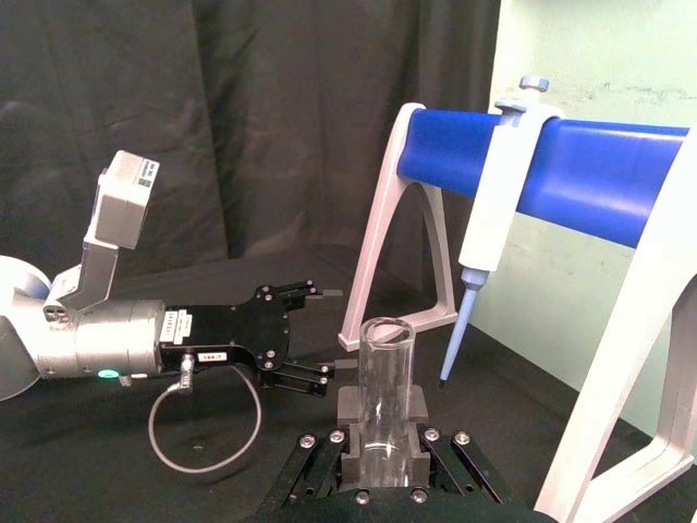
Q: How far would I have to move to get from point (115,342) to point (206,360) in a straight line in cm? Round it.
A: 6 cm.
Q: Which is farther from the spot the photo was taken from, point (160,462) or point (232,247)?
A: Point (232,247).
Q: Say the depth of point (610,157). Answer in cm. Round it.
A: 26 cm.
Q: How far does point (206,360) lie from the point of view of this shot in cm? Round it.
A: 33 cm.
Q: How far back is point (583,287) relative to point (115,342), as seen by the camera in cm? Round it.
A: 44 cm.
